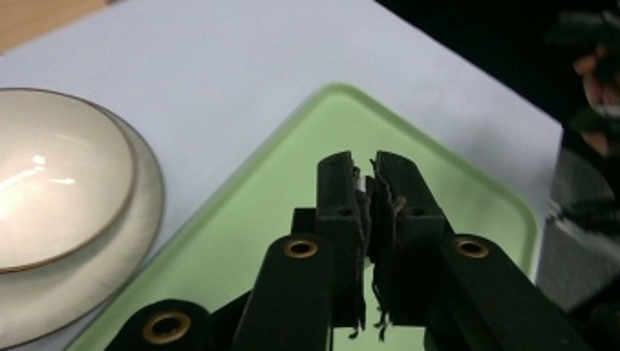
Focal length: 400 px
> What's the range from the camera to pixel <291, 282>?
The depth of pixel <291, 282> is 6.4 cm.
> What depth does the camera see pixel <171, 194> at?
Seen from the camera, pixel <171, 194> lies at a depth of 31.2 cm.
> What's the camera-distance offset of pixel <297, 183> beyond pixel <150, 178>?
Seen from the camera, pixel <297, 183> lies further off than pixel <150, 178> by about 6.5 cm.
> Is pixel <438, 260> more than 3.7 cm from where the picture was taken?
Yep
> How far away does pixel <598, 17> sit from the point where this was shot?
By my estimate, pixel <598, 17> is 30.6 cm from the camera.
> From this vantage point, how far off is pixel <425, 99>?
From the viewpoint of this photo, pixel <425, 99> is 47.5 cm away.
